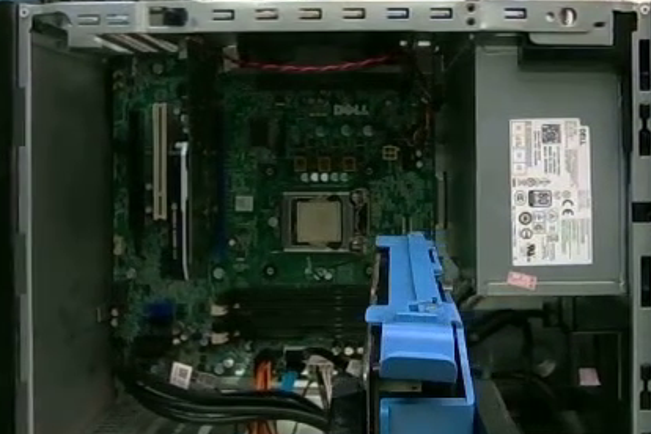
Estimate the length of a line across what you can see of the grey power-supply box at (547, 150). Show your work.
True size ≈ 12.9 cm
Opposite edges: (540, 294), (553, 49)
Size in the image = √((553 − 540)² + (294 − 49)²) = 245 px
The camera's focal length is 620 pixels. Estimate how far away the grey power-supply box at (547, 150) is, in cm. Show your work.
Distance from the camera = focal length × true size / size in the image = 620 × 12.9 / 245 = 32.6 cm
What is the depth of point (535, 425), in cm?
42.5
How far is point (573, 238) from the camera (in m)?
0.329
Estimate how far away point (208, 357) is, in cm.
46.6
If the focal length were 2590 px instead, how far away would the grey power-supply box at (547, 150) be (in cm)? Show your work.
Distance from the camera = focal length × true size / size in the image = 2590 × 12.9 / 245 = 136.4 cm
